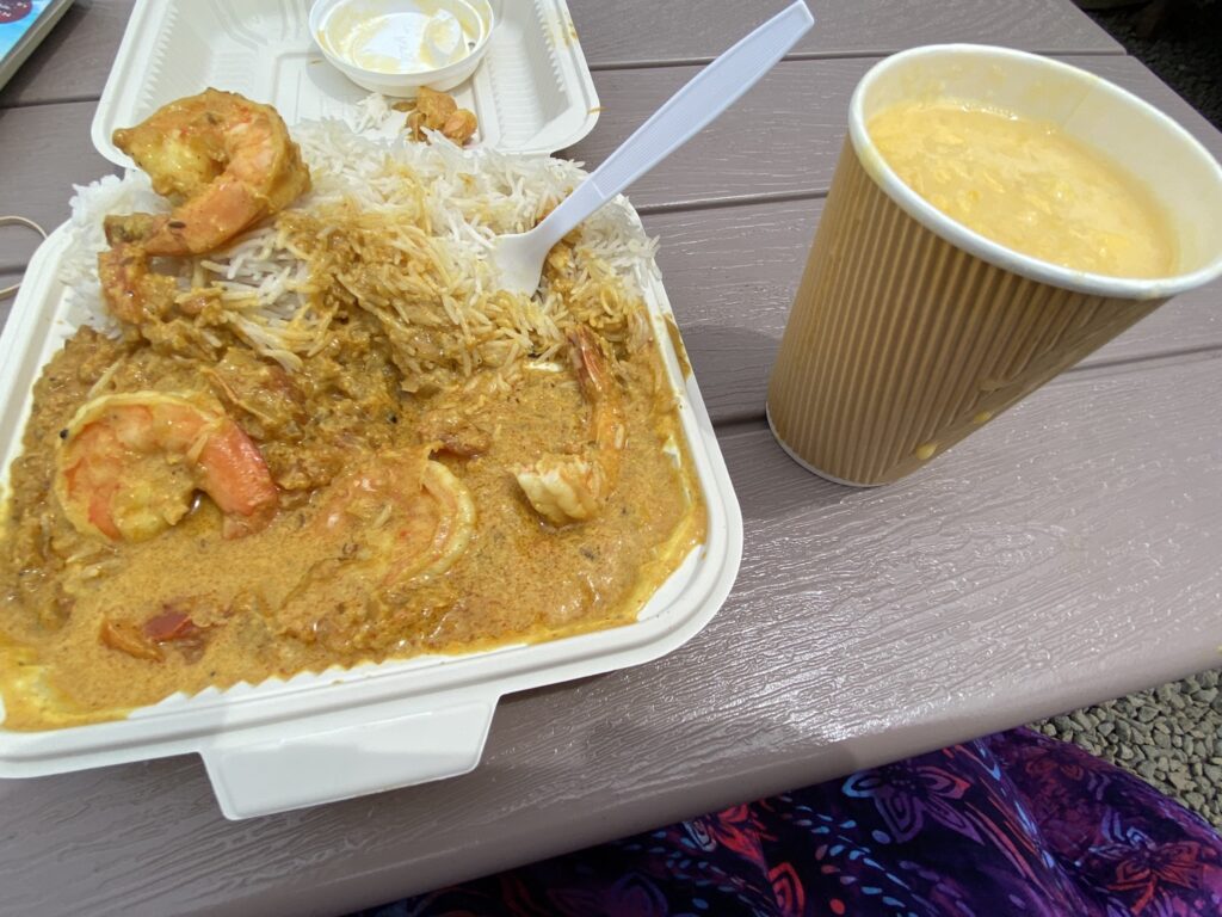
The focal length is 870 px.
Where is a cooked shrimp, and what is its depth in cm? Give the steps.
Position in the image: (158, 467)
Opposite edges: (57, 460), (270, 474)
Span in the image = sqrt((270 - 57)^2 + (474 - 460)^2) = 213 px
True span ≈ 5.8 cm
Depth = focal length * true span / span in the image = 870 * 5.8 / 213 = 23.7 cm
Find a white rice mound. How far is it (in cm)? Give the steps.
Position in the image: (452, 245)
Opposite edges: (71, 245), (653, 259)
Span in the image = sqrt((653 - 71)^2 + (259 - 245)^2) = 582 px
True span ≈ 18.6 cm
Depth = focal length * true span / span in the image = 870 * 18.6 / 582 = 27.8 cm
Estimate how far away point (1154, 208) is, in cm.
20.3
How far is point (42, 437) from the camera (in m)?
0.24
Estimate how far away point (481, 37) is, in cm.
40.4
